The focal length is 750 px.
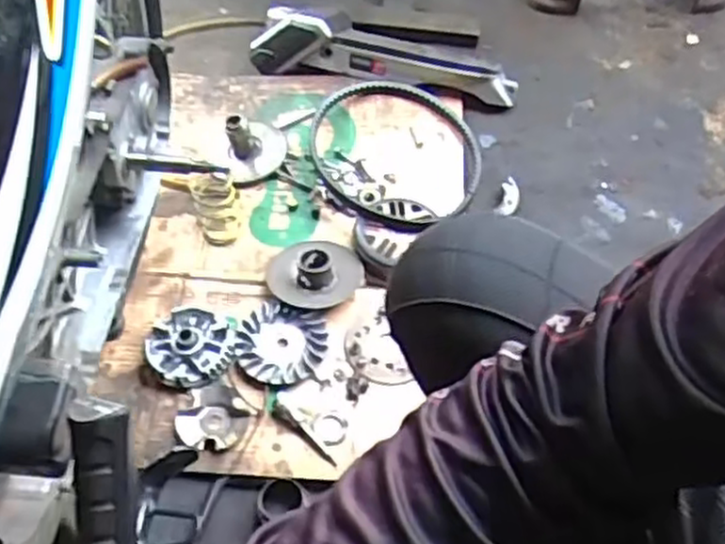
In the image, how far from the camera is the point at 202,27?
1.215 meters

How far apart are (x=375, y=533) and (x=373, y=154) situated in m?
0.751

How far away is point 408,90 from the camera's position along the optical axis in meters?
1.106

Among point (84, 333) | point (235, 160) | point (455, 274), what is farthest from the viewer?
point (235, 160)

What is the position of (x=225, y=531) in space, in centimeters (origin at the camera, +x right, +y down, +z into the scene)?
(-14.3, 27.0, 79.0)

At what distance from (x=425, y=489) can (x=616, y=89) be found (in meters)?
0.957

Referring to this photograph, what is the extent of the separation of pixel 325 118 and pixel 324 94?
4.9 centimetres

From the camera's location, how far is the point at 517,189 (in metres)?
1.017

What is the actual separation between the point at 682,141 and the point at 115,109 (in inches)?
32.96

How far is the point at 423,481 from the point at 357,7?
1.012 metres

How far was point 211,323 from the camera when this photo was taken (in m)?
0.890

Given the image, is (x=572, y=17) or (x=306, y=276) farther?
(x=572, y=17)

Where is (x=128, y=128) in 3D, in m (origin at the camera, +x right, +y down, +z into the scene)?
(-0.226, -0.139, 0.719)

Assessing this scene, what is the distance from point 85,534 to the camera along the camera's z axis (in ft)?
1.333

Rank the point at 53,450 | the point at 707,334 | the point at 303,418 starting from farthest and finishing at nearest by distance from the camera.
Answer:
the point at 303,418
the point at 53,450
the point at 707,334

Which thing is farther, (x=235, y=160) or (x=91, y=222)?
(x=235, y=160)

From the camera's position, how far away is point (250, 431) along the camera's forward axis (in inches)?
32.78

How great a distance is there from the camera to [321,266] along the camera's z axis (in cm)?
90.3

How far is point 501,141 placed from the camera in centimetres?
109.3

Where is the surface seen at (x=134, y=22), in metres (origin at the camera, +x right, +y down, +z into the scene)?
(-0.279, -0.306, 0.906)

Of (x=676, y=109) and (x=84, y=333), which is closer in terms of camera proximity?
(x=84, y=333)

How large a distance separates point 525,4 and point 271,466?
86.6cm

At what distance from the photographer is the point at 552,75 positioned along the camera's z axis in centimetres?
114.9
